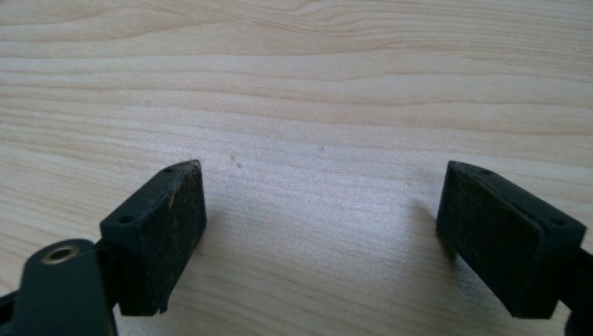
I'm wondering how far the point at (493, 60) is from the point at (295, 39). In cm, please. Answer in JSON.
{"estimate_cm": 9.1}
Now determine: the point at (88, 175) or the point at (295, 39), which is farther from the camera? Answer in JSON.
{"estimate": "point at (295, 39)"}
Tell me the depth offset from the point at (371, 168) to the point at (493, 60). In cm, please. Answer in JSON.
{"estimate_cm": 2.5}
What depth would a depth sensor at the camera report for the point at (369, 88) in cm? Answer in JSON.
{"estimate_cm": 12.9}
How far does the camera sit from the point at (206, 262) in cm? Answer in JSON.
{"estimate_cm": 9.6}
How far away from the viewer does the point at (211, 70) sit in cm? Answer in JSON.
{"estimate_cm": 13.4}
